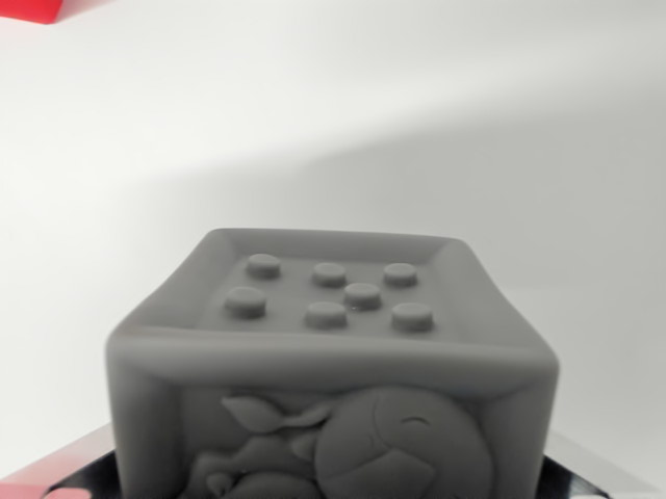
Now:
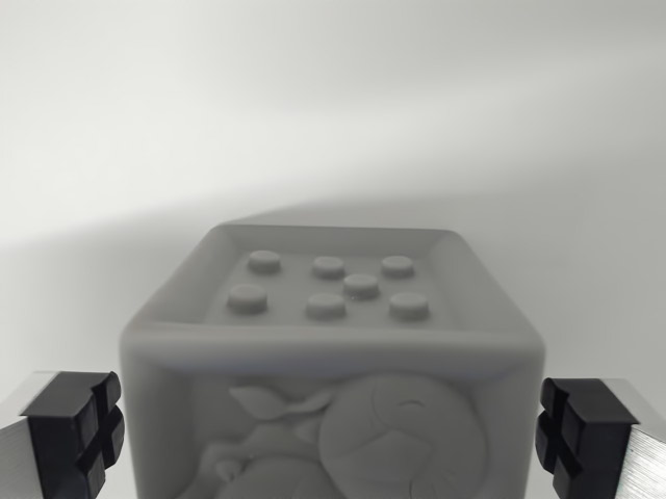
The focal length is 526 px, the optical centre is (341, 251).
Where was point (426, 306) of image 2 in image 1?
moved
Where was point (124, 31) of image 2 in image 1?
[210, 56]
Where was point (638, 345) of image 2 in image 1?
[537, 262]
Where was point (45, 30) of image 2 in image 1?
[161, 54]
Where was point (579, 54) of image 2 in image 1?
[491, 72]
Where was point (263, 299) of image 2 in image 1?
moved
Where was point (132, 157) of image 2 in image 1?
[211, 134]
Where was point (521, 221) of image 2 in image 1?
[459, 178]
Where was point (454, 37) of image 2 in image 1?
[414, 61]
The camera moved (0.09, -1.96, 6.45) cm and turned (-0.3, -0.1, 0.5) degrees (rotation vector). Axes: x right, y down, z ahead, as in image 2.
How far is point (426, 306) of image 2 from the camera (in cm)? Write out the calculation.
In image 1: it moved, so can't triangulate
Estimated depth ≈ 8.0 cm
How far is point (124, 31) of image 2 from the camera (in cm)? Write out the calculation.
In image 1: (210, 56)
Lens distortion: small
Corrected for the turn = (210, 56) rotated by (0.3, 0.1, -0.5) degrees = (209, 54)
Shift in x = 209 - 124 = 85 px
Pixels from centre = 209 - 341 = -132 px
Depth = (focal length × move right - pixels from centre × move ahead) / shift = (526 × 0.09 - (-132) × 6.45) / 85 = (47.34 - (-851.4)) / 85 = 898.74 / 85 = 10.6 cm
